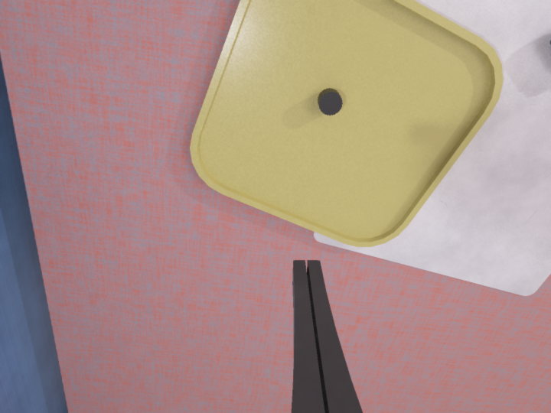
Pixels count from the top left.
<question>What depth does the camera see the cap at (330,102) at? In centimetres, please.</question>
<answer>about 30.1cm</answer>
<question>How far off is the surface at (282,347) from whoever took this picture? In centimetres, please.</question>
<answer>about 46.4cm</answer>
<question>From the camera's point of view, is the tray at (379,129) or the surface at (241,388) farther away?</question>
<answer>the surface at (241,388)</answer>
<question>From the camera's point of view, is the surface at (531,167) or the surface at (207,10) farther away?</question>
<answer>the surface at (531,167)</answer>
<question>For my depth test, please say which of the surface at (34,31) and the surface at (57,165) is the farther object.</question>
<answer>the surface at (57,165)</answer>
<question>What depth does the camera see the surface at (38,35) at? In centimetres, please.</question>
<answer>about 29.9cm</answer>
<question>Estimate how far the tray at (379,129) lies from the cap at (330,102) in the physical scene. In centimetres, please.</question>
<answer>about 5.4cm</answer>
